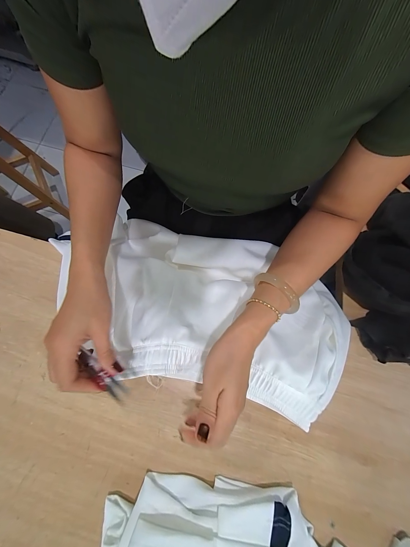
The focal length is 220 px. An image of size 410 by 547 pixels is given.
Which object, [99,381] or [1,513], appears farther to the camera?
[1,513]

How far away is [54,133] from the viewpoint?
4.506ft

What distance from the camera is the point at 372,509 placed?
31.7cm

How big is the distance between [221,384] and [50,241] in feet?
1.26

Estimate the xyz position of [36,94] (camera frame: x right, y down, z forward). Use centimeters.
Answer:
(-110.0, -117.3, 145.5)

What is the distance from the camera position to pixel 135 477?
1.057 feet

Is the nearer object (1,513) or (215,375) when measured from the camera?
(215,375)

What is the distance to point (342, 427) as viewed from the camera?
0.34 meters

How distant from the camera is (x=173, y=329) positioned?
324 millimetres

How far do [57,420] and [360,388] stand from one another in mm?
479

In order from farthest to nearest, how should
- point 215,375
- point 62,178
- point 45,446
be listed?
point 62,178
point 45,446
point 215,375

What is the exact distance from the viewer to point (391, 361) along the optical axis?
349 mm

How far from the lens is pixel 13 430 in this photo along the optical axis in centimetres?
32.6

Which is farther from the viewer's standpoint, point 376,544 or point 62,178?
point 62,178

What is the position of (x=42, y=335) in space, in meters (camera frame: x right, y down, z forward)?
(-0.270, 0.102, 0.369)

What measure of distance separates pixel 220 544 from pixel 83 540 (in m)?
0.19

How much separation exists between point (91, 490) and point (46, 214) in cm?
130.7

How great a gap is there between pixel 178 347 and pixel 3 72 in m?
2.15

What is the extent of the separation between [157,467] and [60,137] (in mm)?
1767

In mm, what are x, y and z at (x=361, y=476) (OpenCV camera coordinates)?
(232, 300, 329)

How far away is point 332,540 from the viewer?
1.008 feet

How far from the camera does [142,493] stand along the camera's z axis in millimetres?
301

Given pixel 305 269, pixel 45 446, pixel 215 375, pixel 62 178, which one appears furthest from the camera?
pixel 62 178
